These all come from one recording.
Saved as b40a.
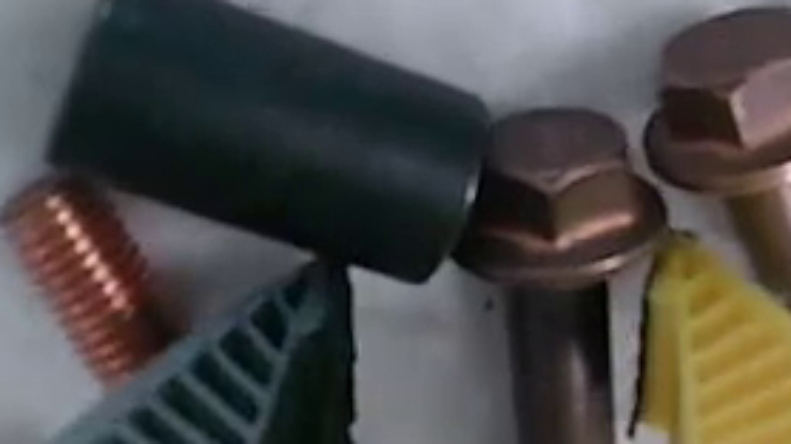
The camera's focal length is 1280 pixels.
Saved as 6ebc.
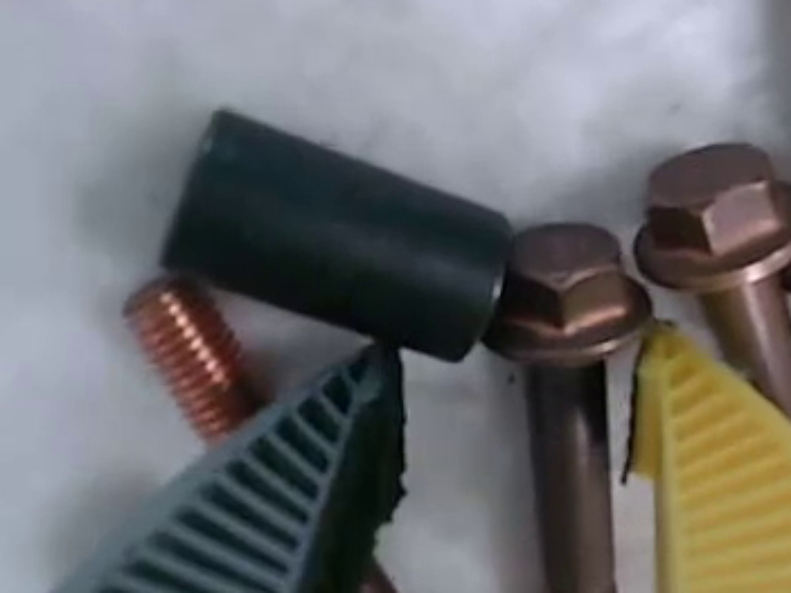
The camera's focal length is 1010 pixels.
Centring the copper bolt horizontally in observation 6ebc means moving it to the left.
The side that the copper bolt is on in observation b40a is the right.
